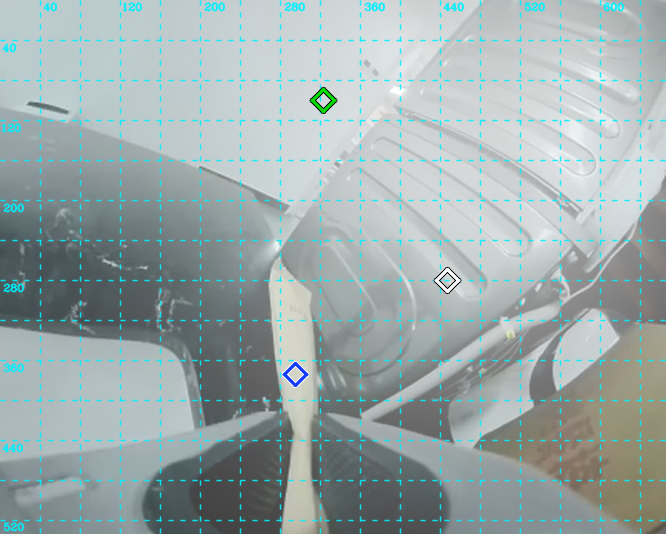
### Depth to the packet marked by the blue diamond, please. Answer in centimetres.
10.5 centimetres

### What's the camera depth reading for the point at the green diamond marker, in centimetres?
178.2 centimetres

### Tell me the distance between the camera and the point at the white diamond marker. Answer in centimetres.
38.8 centimetres

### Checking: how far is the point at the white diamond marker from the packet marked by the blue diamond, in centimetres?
35.5 centimetres

